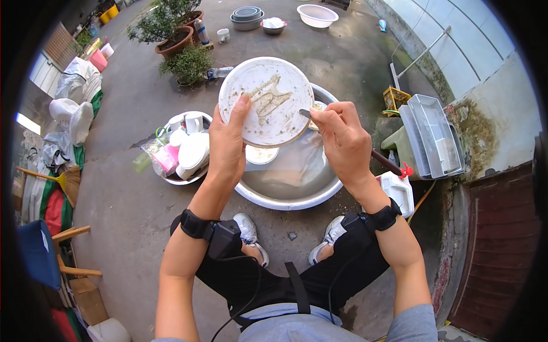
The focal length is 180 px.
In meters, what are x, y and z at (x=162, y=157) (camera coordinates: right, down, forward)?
(-0.473, -0.076, 0.600)

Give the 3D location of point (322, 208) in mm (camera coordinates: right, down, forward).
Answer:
(189, 139, 739)

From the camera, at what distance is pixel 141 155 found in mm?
552

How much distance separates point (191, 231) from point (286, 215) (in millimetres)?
539

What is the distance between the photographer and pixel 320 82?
897 mm

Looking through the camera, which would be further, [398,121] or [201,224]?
[398,121]

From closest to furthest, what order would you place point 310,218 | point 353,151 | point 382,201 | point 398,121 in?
point 353,151 → point 382,201 → point 310,218 → point 398,121

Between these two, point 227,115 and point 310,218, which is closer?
point 227,115

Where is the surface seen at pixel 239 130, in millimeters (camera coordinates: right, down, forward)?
(-54, -62, 227)

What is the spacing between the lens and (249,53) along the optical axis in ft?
2.997

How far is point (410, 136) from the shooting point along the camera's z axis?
496 mm

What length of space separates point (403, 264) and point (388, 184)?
375mm

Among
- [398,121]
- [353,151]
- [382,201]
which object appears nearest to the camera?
[353,151]

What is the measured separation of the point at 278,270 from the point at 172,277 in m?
0.554

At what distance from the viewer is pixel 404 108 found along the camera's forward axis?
1.699 feet

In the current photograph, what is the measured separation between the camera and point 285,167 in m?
0.744

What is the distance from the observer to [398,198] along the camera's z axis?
0.513 meters

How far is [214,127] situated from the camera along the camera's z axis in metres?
0.236

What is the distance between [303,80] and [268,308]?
50.4 cm

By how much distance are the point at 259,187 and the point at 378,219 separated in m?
0.555

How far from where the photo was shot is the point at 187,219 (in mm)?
227

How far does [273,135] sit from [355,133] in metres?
0.119

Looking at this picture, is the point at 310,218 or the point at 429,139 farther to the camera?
the point at 310,218
